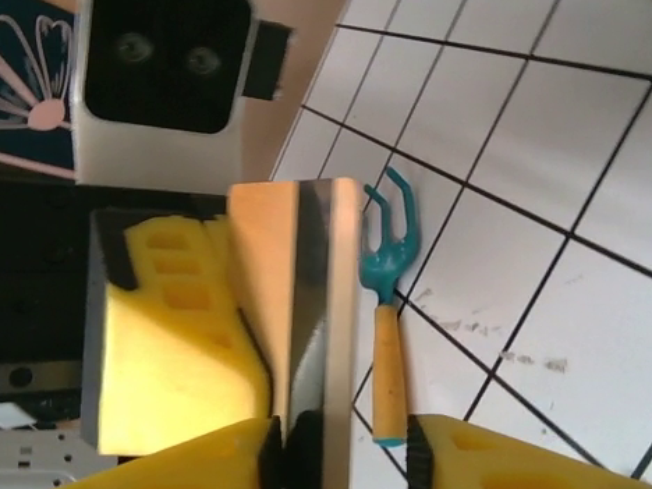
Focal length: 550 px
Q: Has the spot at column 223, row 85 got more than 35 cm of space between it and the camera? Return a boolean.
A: false
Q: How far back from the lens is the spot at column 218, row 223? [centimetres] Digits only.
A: 14.5
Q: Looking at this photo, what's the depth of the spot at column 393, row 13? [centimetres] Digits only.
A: 54.6
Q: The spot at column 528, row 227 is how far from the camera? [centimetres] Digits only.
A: 35.4
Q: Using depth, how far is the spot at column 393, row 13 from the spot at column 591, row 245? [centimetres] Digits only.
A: 33.7
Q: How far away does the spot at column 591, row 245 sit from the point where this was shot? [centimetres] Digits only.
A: 31.7
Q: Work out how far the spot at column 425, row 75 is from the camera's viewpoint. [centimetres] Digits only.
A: 47.8
